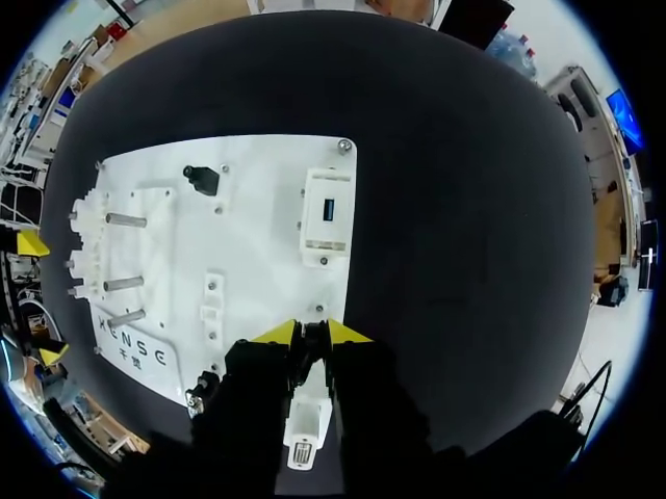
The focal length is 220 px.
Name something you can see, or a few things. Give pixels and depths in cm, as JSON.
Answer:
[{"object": "white block", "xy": [309, 417], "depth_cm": 10.4}]

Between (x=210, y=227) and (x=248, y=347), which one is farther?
(x=210, y=227)

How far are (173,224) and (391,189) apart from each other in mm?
170

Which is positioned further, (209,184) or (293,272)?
(293,272)

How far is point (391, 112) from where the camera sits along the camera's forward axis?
0.501 feet

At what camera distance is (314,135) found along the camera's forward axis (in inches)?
5.78

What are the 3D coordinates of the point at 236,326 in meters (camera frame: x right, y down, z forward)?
(-0.061, 0.061, 0.144)

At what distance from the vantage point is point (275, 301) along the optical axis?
144mm

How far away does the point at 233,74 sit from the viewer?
15.8 cm

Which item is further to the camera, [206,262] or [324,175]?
[206,262]

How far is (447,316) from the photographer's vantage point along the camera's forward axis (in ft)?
0.484

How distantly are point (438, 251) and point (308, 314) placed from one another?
0.346ft

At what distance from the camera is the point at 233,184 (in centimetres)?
14.7

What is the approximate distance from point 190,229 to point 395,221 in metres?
0.153

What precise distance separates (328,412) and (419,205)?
180 mm

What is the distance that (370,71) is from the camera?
0.506ft

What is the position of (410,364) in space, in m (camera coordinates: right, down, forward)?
(0.072, 0.097, 0.147)

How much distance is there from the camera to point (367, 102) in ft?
0.504
